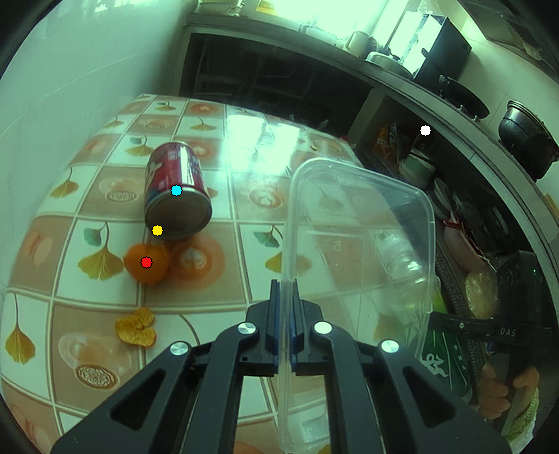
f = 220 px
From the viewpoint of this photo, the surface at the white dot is 90.6 cm away.
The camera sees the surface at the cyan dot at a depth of 15.1 cm.
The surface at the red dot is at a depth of 14.6 cm.
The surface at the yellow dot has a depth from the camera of 16.8 cm.
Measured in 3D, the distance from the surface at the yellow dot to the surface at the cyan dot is 4.4 cm.
